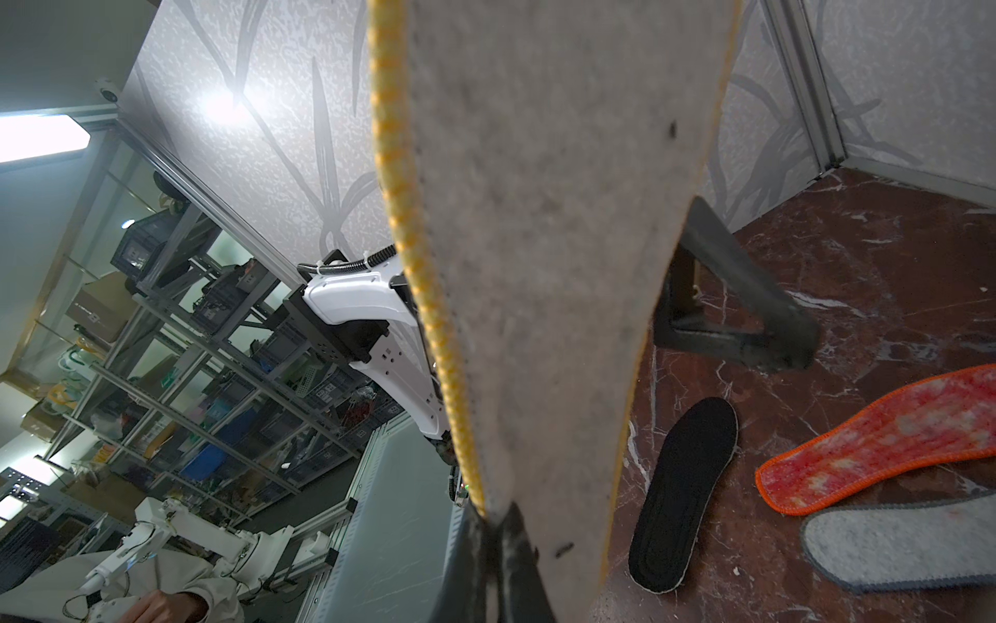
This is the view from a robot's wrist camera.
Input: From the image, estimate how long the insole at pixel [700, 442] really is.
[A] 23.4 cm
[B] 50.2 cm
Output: A
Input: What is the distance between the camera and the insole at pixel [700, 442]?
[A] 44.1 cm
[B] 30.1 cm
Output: A
